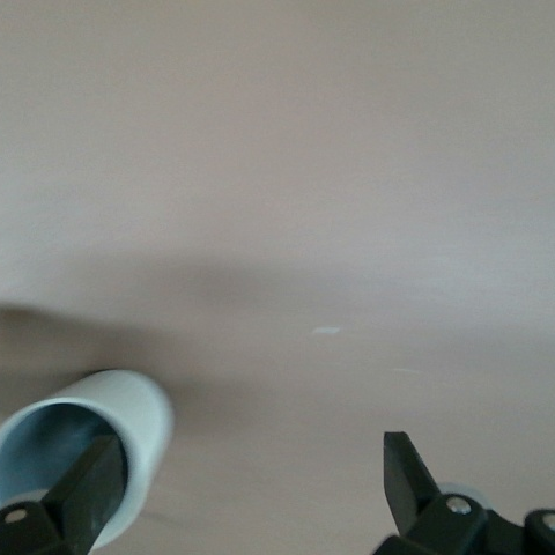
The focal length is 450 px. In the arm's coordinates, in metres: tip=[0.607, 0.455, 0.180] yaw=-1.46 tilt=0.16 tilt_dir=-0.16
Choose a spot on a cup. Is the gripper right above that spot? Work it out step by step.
Cup: pixel (29, 442)
Going straight down, the gripper lands at: (256, 366)
Offset right in the image ≈ -0.140 m
Offset up in the image ≈ -0.034 m
Image right, in the arm's axes = (cos(yaw), sin(yaw)) = (cos(-1.46), sin(-1.46)) = (0.111, -0.994)
Image up, in the arm's axes = (-sin(yaw), cos(yaw)) = (0.994, 0.111)
Move = offset right × image right + offset up × image up = -0.140 × (0.111, -0.994) + (-0.034) × (0.994, 0.111) = (-0.049, 0.135) m
Goal = tip + move = (0.607, 0.455) + (-0.049, 0.135) = (0.558, 0.590) m
Distance to move = √((-0.049)² + 0.135²) = 0.144 m
Lined up (within 0.02 m)? 0.144 ≥ 0.02, so no
